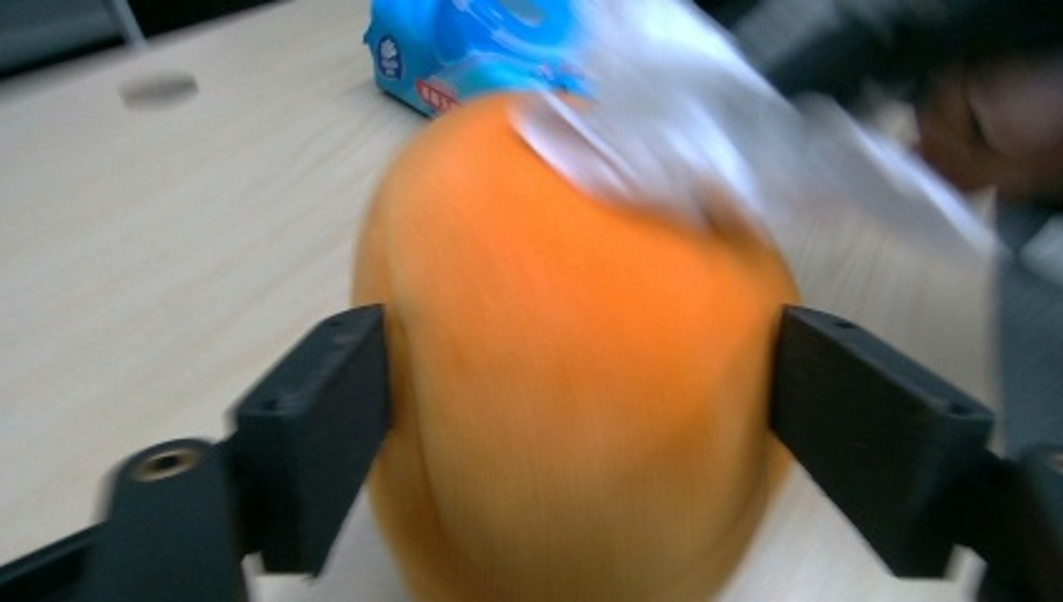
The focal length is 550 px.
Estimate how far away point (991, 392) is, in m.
0.212
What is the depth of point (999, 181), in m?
0.159
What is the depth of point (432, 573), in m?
0.092
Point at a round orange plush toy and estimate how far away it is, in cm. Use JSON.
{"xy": [580, 462], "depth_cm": 8.5}
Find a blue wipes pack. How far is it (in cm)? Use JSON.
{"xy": [460, 48], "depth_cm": 30.3}
